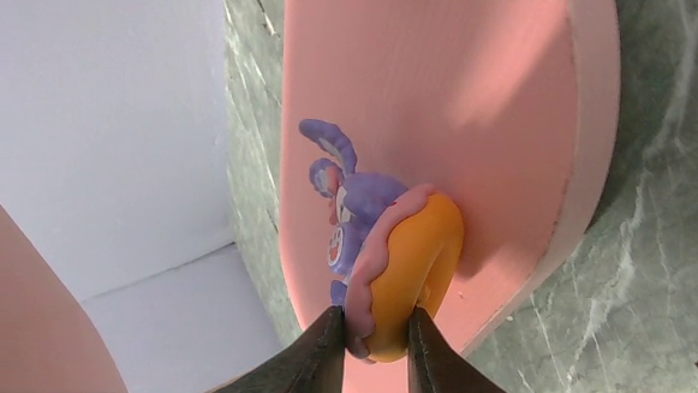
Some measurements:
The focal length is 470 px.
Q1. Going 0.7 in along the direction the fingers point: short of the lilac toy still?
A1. Yes

